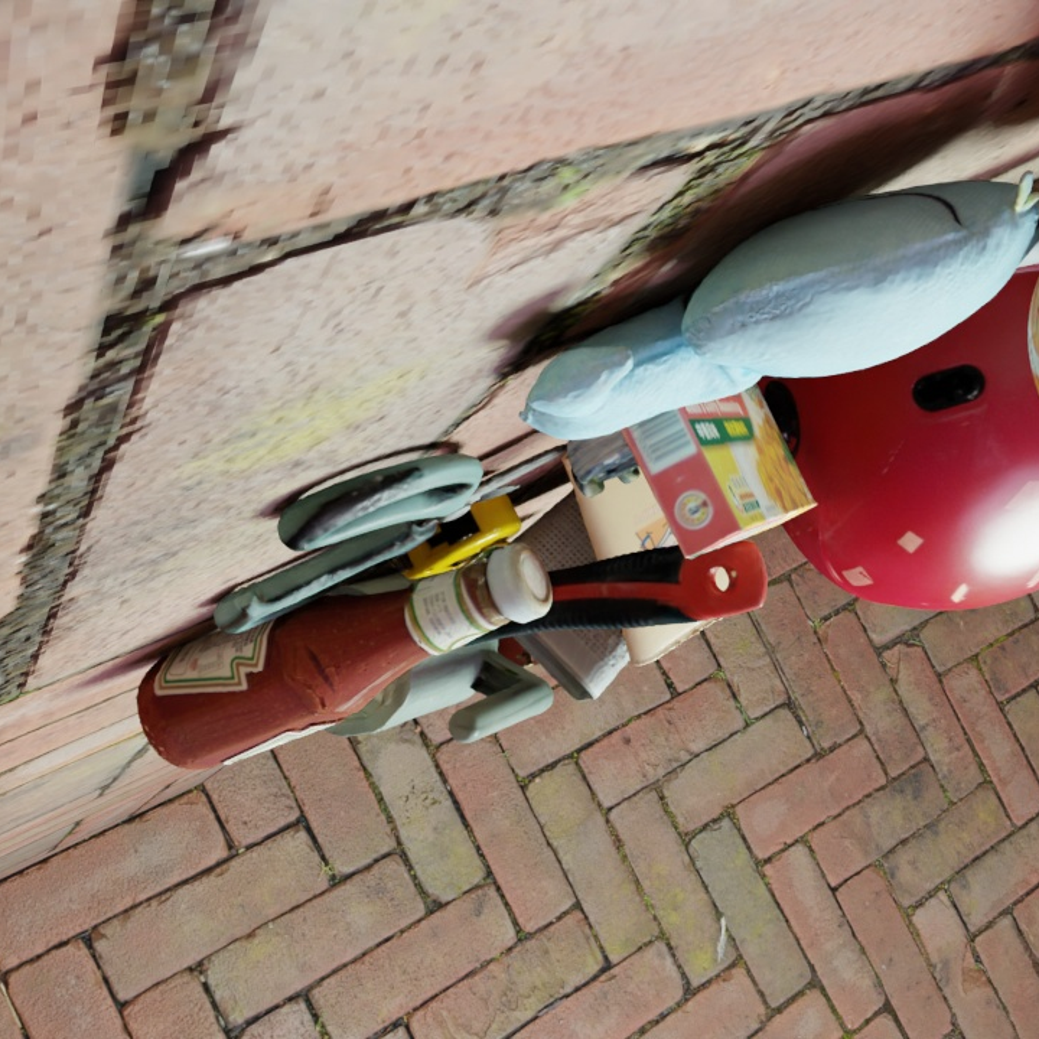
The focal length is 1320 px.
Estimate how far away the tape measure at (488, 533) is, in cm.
65.0
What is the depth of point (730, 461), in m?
0.527
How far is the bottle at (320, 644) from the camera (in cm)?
60.9
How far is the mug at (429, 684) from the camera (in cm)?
71.9
